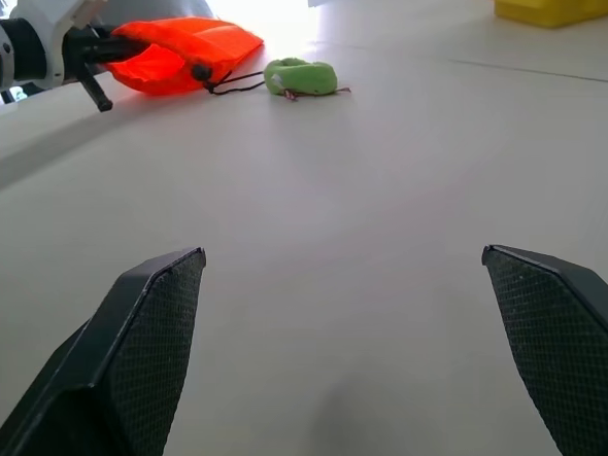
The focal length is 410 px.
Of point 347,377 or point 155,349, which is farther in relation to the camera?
point 347,377

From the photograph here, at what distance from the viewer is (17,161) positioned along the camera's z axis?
14.20 inches

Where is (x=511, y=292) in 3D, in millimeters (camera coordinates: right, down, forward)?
(45, 14, 87)

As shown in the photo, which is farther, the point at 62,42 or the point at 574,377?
the point at 62,42

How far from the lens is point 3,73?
1.128 ft

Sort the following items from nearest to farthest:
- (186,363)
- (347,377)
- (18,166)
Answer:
(186,363) → (347,377) → (18,166)

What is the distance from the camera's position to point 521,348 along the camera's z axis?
8.2 cm

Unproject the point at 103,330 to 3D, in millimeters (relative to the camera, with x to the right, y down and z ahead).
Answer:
(-31, 16, 62)

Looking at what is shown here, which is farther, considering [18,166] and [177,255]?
[18,166]

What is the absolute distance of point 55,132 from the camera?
1.338ft

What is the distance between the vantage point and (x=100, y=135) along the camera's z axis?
1.229 feet

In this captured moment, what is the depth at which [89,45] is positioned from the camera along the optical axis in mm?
390

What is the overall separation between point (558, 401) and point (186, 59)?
0.426m

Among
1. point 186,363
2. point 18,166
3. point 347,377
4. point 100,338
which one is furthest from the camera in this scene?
point 18,166

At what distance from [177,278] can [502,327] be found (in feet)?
0.278

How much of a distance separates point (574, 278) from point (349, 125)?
22.8cm

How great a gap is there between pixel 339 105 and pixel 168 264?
26.5cm

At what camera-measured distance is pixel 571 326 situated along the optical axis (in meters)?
0.068

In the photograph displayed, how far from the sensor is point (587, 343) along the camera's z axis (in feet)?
0.209

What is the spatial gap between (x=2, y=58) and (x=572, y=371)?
1.422 ft

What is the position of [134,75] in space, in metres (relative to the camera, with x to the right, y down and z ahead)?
(-0.173, -0.156, 0.417)

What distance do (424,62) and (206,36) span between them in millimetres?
236

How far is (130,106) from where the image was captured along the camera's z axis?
1.426ft
